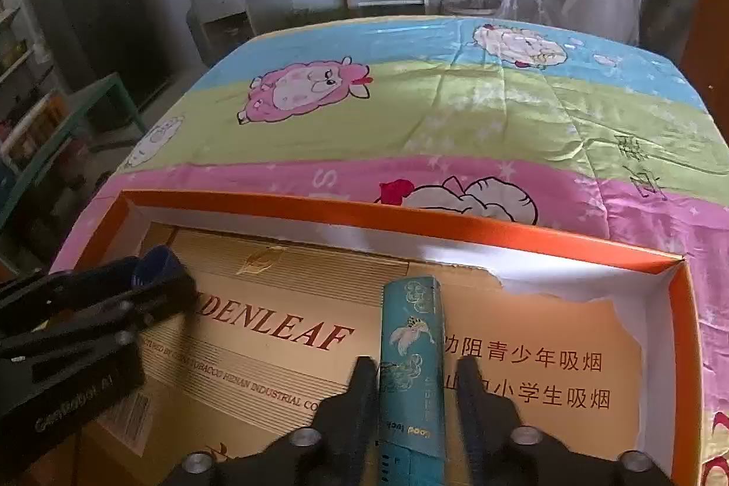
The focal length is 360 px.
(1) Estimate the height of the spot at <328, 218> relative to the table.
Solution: 2.4cm.
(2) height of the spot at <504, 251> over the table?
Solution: 2.1cm.
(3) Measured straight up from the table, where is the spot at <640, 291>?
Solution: 1.5cm.
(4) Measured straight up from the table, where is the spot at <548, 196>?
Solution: 0.0cm.
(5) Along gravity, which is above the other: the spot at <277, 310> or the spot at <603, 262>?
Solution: The spot at <603, 262>.
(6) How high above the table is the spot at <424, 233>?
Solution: 2.4cm.
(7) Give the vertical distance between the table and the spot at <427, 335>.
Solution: 1.6cm.
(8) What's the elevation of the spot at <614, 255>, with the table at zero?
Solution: 2.9cm.
